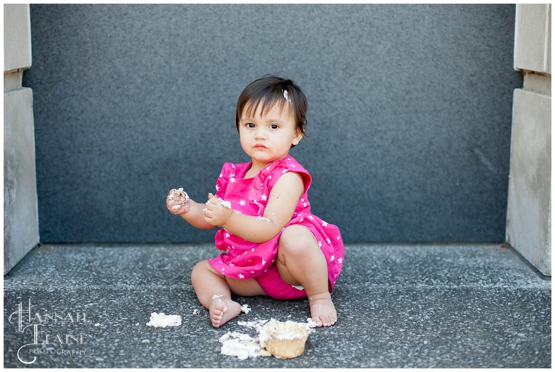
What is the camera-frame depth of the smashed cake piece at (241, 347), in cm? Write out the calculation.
Edge pixels: (220, 343), (268, 352)
Physical size across the view ≈ 16.2 cm
Apparent size = √((268 − 220)² + (352 − 343)²) = 49 px
Focal length ≈ 630 px
Depth = focal length × physical size / apparent size = 630 × 16.2 / 49 = 208.3 cm
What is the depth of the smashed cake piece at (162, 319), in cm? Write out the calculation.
Edge pixels: (147, 322), (181, 323)
Physical size across the view ≈ 12.4 cm
Apparent size = √((181 − 147)² + (323 − 322)²) = 34 px
Depth = focal length × physical size / apparent size = 630 × 12.4 / 34 = 229.8 cm
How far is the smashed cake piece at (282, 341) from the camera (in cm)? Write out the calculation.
Edge pixels: (259, 332), (311, 332)
Physical size across the view ≈ 16.7 cm
Apparent size = 311 − 259 = 52 px
Depth = focal length × physical size / apparent size = 630 × 16.7 / 52 = 202.3 cm
